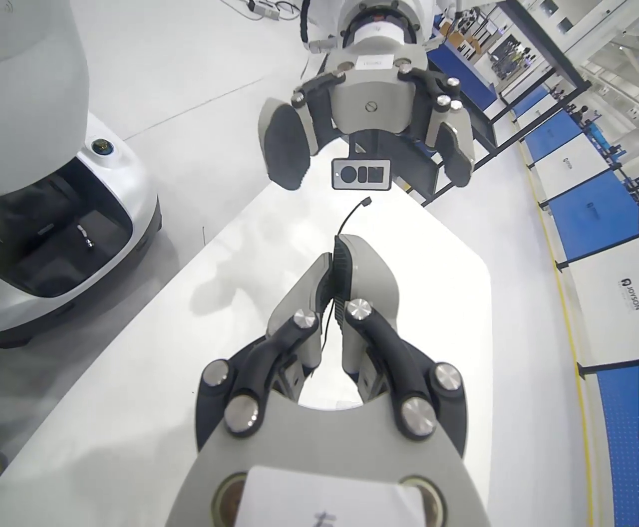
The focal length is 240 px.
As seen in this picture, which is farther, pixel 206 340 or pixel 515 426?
pixel 515 426

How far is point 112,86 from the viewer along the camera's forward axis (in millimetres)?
1085

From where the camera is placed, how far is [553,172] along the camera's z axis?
3.503m

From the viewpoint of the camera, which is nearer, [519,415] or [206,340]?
[206,340]

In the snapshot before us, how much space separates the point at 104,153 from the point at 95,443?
0.706m

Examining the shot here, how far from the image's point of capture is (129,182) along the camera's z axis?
0.616 meters

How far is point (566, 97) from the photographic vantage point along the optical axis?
76.1cm

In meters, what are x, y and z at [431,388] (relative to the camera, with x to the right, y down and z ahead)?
(0.030, 0.038, 0.065)

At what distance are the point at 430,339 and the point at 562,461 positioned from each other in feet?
8.157

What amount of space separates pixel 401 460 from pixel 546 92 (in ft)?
20.630

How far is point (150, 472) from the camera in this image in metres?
0.198

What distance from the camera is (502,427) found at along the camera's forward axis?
1429 millimetres

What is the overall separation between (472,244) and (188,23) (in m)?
2.824

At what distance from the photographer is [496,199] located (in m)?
2.806

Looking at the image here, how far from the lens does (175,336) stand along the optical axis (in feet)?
0.843

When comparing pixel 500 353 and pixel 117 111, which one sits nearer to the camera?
pixel 117 111

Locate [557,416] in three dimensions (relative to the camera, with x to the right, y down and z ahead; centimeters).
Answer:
(192.6, 135.5, 176.6)
